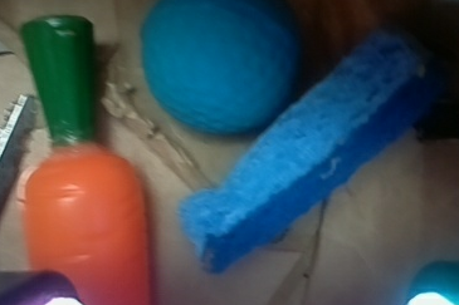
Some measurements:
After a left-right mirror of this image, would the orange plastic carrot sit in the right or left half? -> right
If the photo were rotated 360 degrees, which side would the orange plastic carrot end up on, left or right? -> left
